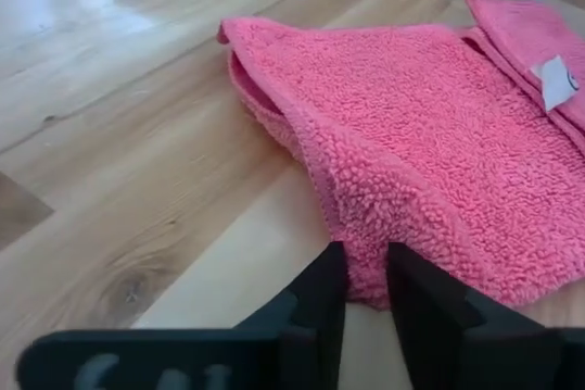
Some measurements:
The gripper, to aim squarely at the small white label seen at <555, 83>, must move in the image up.
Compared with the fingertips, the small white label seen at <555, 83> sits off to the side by 9.3 centimeters to the right.
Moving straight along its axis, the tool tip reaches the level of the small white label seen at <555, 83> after 7.3 centimeters.
